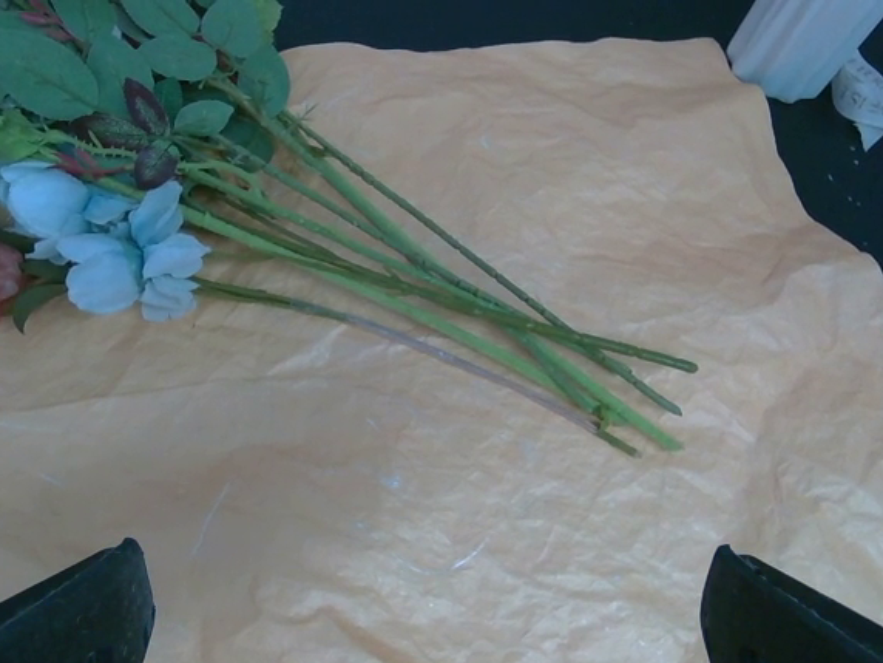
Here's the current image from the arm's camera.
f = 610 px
### Give the sideways, vertical and forward/back distances from the fingertips to the bouquet. Give it in mm.
The fingertips need to go 161 mm left, 48 mm up and 252 mm forward.

